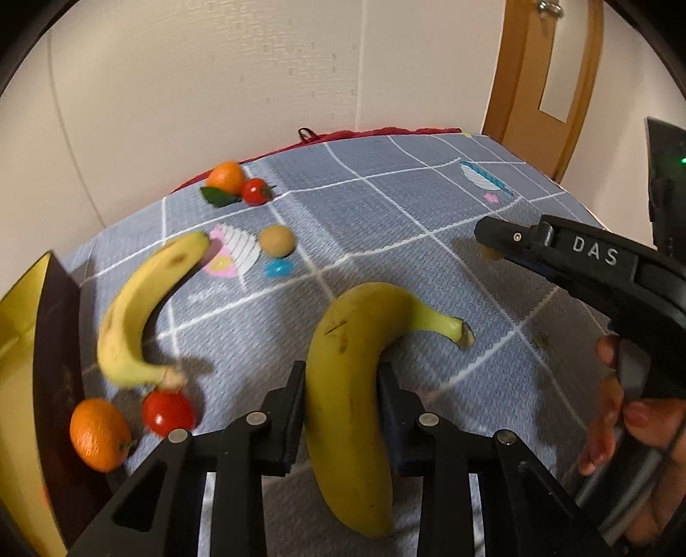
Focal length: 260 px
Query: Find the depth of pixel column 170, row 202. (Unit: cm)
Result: 23.8cm
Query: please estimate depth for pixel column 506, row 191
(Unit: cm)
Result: 26.6cm
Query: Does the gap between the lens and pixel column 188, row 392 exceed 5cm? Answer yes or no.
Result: Yes
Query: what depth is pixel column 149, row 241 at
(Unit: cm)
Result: 20.1cm
